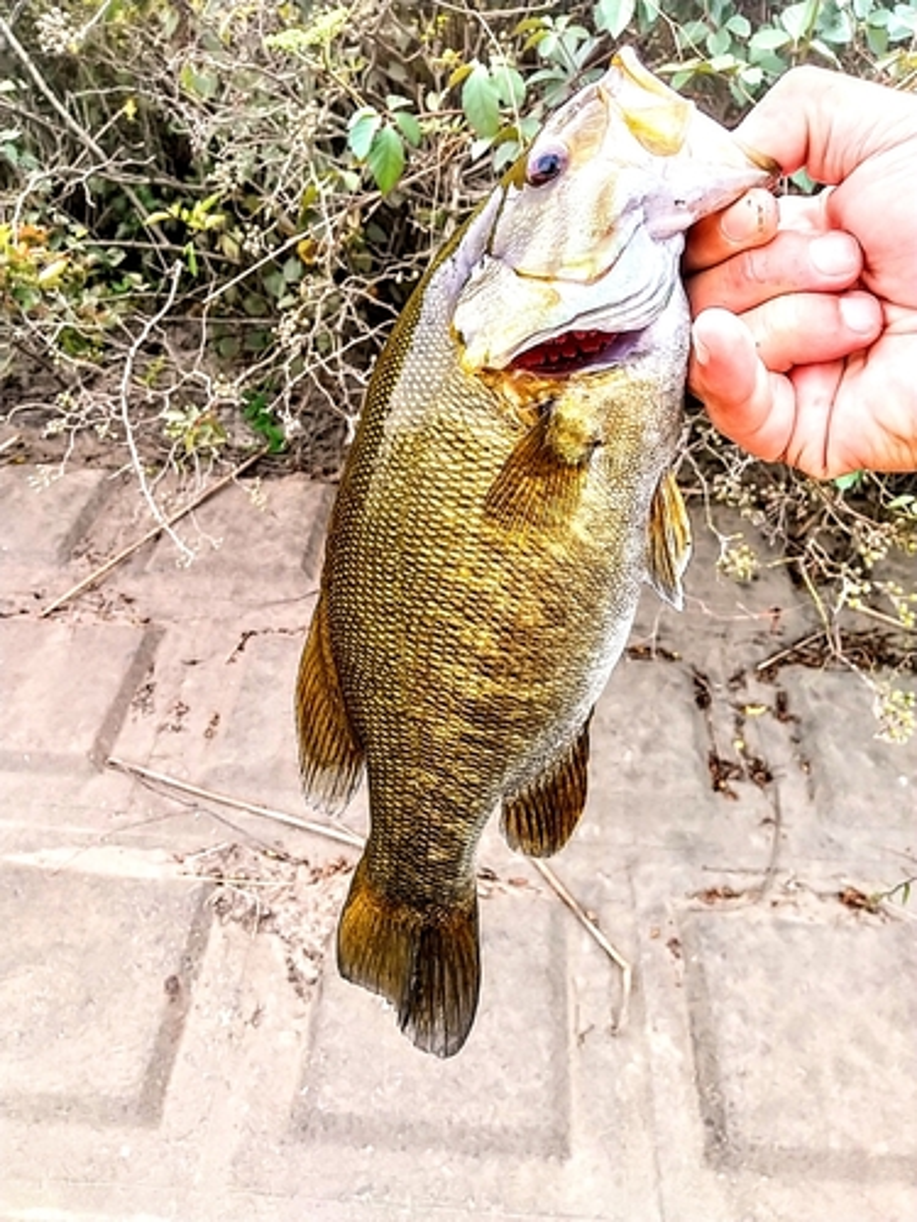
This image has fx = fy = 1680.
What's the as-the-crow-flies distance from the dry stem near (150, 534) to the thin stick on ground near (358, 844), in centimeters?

About 39 centimeters.

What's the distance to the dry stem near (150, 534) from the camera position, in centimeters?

About 140 centimeters.

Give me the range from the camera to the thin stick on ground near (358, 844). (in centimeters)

About 113 centimeters.

